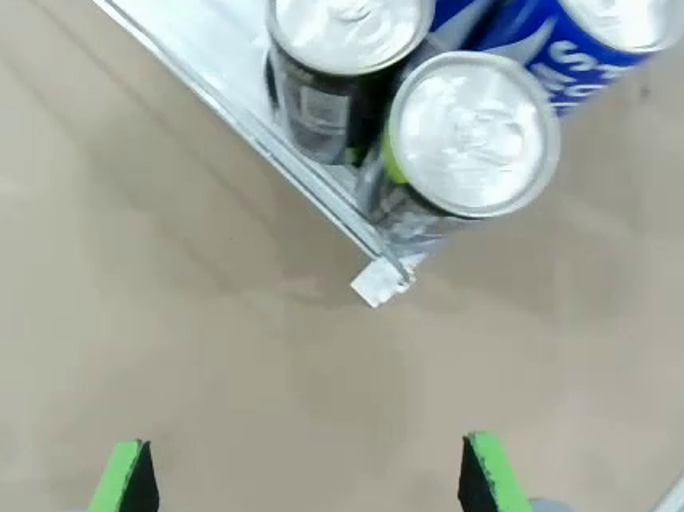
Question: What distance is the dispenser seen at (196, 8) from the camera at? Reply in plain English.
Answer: The dispenser seen at (196, 8) is at a depth of 0.289 m.

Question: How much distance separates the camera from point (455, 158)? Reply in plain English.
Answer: The depth of point (455, 158) is 0.170 m.

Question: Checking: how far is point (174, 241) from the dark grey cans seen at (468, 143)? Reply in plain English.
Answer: The segment joining point (174, 241) and the dark grey cans seen at (468, 143) has a length of 0.173 m.

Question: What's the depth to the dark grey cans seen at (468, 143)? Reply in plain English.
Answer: Looking through the camera, the dark grey cans seen at (468, 143) is about 0.170 m away.

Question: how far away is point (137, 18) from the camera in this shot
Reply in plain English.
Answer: The distance between the lens and point (137, 18) is 0.286 m.

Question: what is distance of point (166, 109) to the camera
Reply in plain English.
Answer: From the lens, point (166, 109) is about 0.290 m away.

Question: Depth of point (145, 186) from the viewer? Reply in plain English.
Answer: Point (145, 186) is at a depth of 0.288 m.

